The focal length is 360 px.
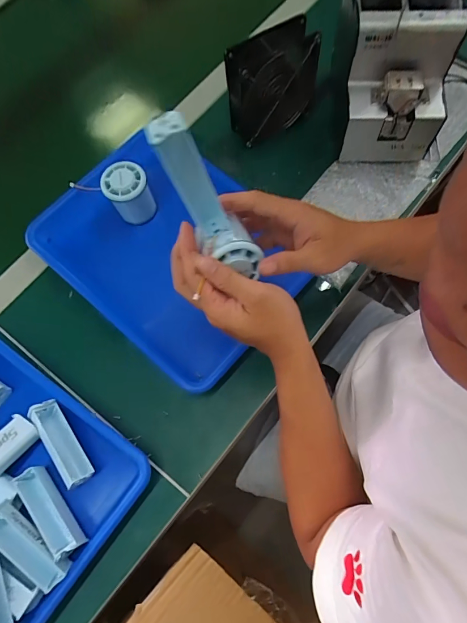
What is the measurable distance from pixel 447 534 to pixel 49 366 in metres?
0.463

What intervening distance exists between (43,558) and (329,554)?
0.300 m

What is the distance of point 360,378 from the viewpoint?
1.310 feet

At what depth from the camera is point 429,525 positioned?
0.603 feet

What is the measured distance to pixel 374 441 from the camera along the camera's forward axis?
11.97 inches

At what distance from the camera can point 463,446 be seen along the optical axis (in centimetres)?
19.4

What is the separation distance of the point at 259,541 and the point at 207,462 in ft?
2.314

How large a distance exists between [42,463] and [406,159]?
24.92 inches

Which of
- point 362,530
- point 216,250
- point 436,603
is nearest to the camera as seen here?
point 436,603

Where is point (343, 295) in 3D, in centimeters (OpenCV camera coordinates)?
(15.0, -1.9, 48.0)

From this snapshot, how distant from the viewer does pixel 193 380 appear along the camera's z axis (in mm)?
428

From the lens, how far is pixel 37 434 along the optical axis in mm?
423

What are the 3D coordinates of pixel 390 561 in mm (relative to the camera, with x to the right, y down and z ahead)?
(99, 157, 202)

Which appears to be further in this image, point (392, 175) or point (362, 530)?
point (392, 175)

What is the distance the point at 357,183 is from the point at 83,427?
48.4 centimetres

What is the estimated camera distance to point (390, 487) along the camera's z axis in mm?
237

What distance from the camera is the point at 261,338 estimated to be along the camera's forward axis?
0.316 m

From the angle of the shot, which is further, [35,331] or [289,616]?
[35,331]

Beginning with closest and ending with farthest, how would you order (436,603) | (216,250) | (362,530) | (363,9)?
(436,603) < (362,530) < (216,250) < (363,9)

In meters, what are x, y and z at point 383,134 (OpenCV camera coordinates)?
(0.202, -0.231, 0.493)

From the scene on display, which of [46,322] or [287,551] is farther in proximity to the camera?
[287,551]

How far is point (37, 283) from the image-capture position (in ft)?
1.690

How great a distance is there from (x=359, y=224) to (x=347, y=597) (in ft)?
1.089
